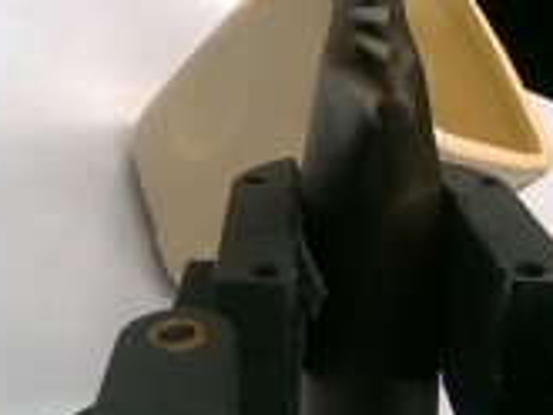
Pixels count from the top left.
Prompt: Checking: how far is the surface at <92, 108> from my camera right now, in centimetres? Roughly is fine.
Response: 27 centimeters

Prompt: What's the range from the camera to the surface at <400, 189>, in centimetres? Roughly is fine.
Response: 9 centimeters

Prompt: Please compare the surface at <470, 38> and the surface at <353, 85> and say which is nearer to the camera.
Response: the surface at <353, 85>

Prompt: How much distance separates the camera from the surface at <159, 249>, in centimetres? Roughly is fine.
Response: 25 centimeters

